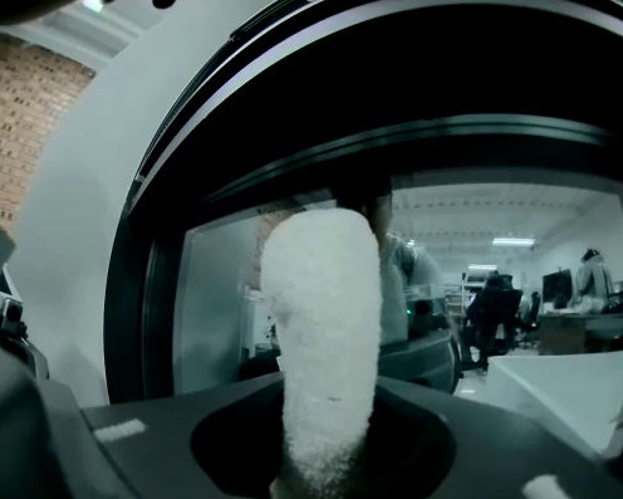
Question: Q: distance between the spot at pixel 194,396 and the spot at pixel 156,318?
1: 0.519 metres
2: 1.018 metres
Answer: 1

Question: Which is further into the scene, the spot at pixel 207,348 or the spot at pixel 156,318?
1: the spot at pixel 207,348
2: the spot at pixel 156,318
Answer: 1

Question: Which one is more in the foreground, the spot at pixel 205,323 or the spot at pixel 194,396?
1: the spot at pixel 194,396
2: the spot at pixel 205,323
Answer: 1

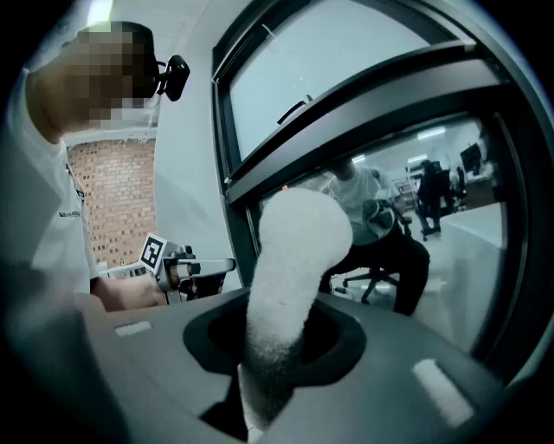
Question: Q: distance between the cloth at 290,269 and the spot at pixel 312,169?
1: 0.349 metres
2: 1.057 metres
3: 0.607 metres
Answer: 1

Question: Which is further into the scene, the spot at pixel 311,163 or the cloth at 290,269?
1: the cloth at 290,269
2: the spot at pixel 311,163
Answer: 2

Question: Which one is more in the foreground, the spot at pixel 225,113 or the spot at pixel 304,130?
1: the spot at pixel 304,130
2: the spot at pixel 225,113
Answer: 1

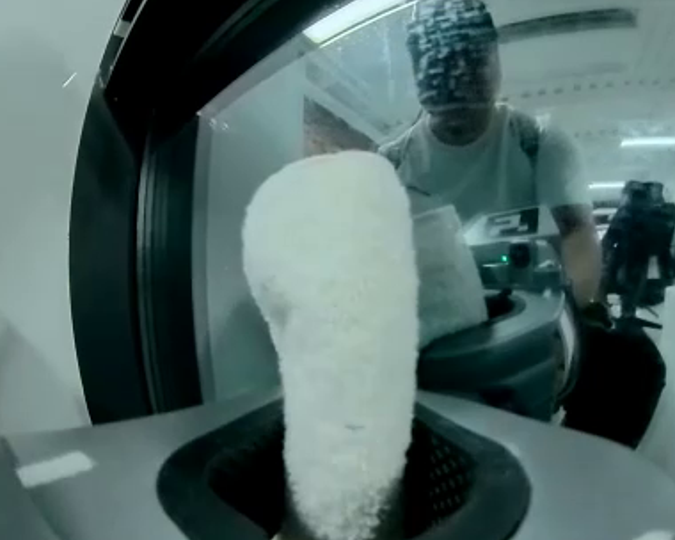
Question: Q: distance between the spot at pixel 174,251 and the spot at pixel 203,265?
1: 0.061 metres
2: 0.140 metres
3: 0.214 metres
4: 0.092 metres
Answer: 1

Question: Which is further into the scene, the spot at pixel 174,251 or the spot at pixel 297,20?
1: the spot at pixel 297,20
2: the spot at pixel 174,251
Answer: 2

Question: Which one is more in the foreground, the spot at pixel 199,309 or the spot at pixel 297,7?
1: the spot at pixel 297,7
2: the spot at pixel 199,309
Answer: 1

